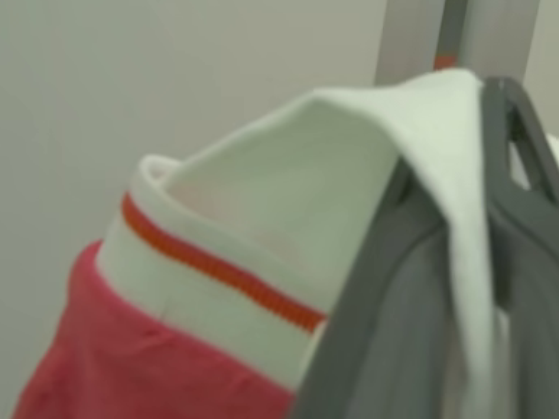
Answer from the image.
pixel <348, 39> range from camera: 340 millimetres
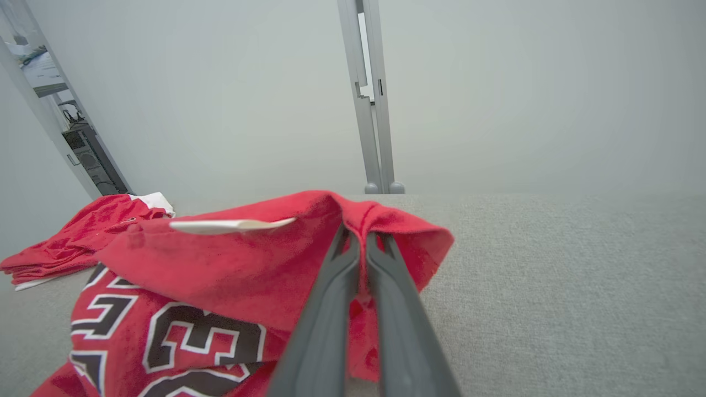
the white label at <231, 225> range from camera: 120 millimetres
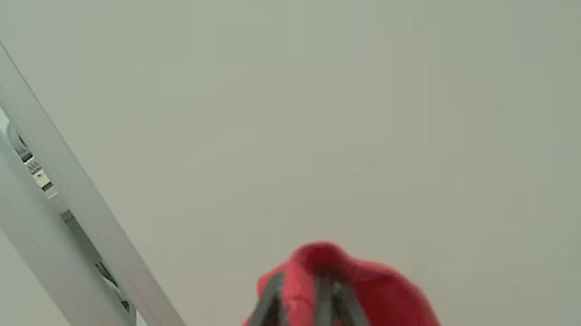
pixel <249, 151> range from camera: 377 millimetres
